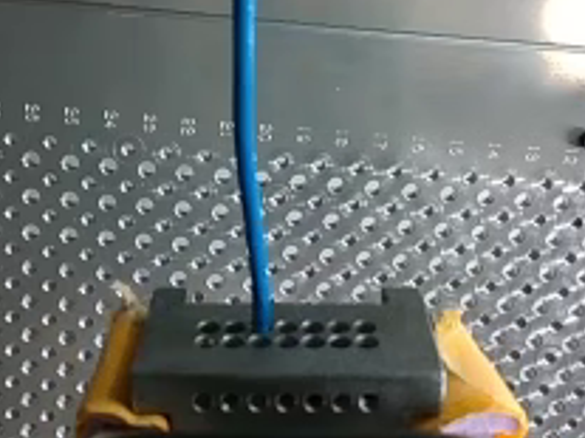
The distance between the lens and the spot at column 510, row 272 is 18.5in.
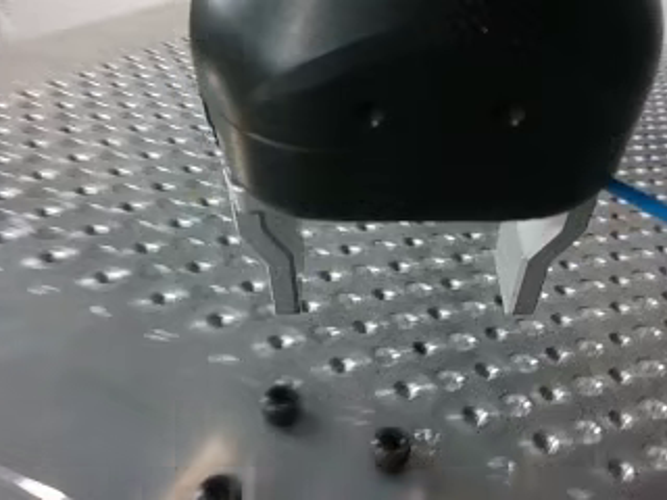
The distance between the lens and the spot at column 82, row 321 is 7.2in.
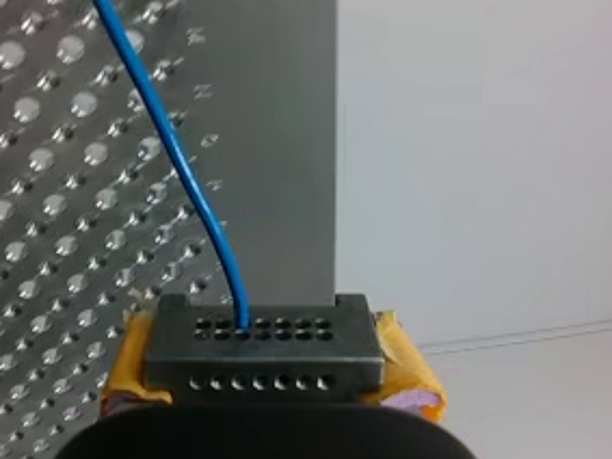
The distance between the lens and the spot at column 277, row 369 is 4.2in.
